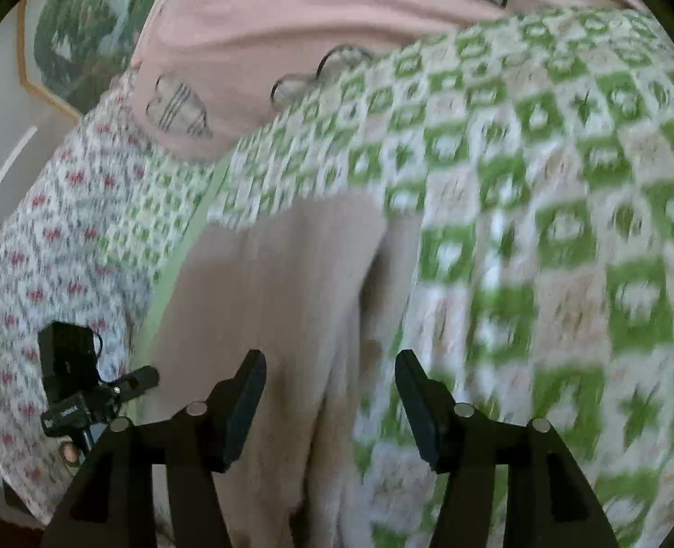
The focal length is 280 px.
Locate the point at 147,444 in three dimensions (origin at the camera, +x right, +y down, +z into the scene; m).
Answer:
(-0.057, 0.051, 0.058)

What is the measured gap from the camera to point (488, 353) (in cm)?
12.4

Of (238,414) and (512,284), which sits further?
(512,284)

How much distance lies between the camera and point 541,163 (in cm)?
13.8

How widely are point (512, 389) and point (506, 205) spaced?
0.364ft

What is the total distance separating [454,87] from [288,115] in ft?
0.93

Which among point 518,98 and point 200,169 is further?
point 200,169

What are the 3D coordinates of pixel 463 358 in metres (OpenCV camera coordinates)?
(0.067, 0.044, 0.132)

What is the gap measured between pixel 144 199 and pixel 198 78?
13.50 inches

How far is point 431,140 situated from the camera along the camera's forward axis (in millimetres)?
201

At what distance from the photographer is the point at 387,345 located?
16.0 centimetres

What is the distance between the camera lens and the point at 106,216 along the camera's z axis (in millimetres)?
527

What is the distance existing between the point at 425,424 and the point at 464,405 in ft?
0.05

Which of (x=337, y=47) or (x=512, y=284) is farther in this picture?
(x=337, y=47)

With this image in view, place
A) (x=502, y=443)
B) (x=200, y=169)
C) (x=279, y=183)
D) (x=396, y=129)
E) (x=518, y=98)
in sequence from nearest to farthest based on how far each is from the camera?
1. (x=502, y=443)
2. (x=518, y=98)
3. (x=396, y=129)
4. (x=279, y=183)
5. (x=200, y=169)

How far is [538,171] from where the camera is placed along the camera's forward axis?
0.456 feet

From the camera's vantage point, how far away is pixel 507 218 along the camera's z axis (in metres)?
0.15

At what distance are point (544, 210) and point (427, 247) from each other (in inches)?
3.25

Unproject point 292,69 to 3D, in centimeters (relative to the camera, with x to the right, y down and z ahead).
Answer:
(-6.5, -31.3, 34.3)

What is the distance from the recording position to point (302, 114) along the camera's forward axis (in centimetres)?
37.0

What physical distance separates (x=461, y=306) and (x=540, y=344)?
2.06 inches

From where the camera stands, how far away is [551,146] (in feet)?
0.43

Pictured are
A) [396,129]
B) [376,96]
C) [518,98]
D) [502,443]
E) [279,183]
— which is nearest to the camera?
[502,443]
